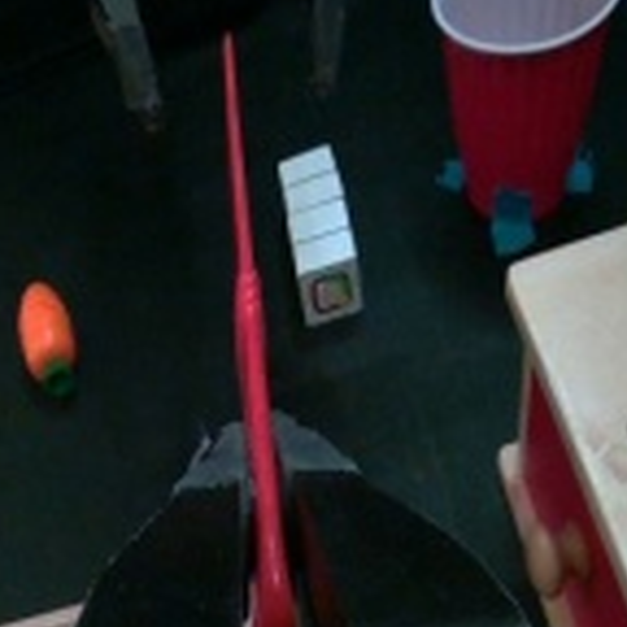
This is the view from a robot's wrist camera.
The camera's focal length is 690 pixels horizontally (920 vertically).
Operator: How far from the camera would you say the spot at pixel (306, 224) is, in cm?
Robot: 45.2
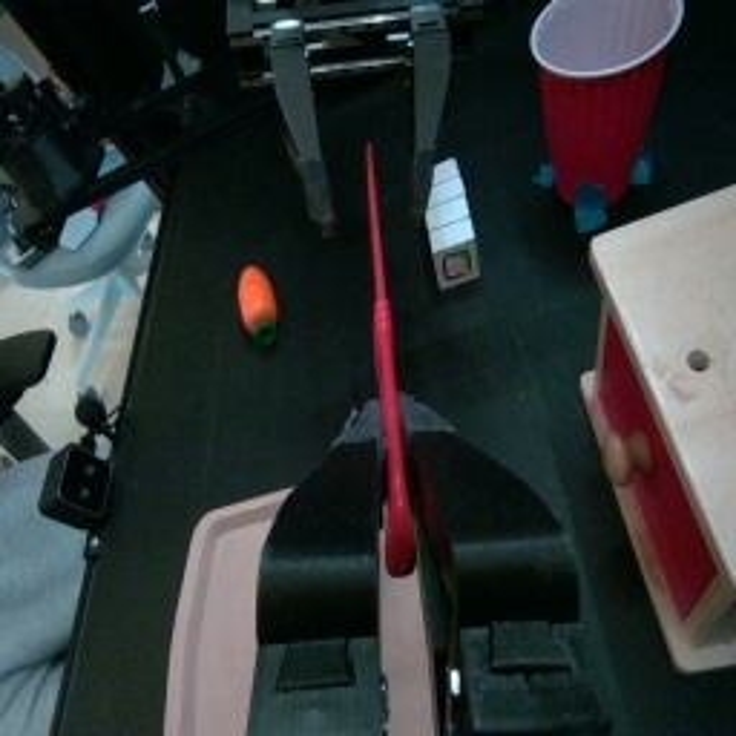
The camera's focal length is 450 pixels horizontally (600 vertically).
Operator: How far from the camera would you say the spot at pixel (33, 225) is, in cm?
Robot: 70.1
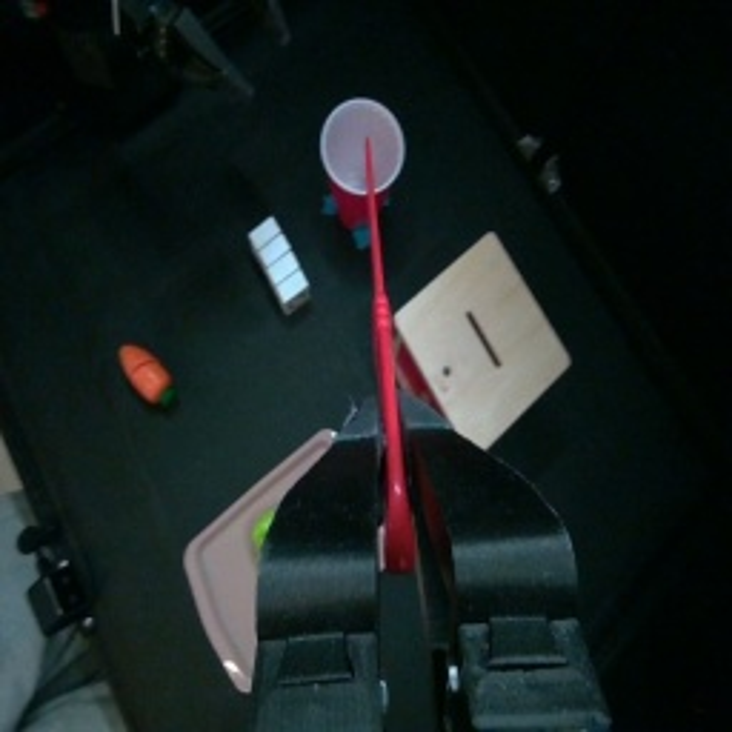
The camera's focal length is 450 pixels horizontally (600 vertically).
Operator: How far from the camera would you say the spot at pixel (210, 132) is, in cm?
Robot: 66.1
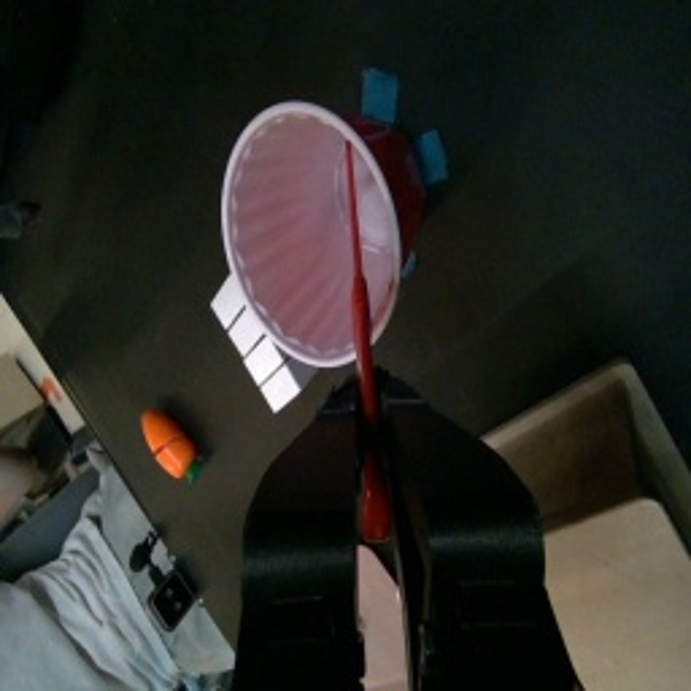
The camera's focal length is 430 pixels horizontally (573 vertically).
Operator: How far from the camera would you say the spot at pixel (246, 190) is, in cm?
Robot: 22.7
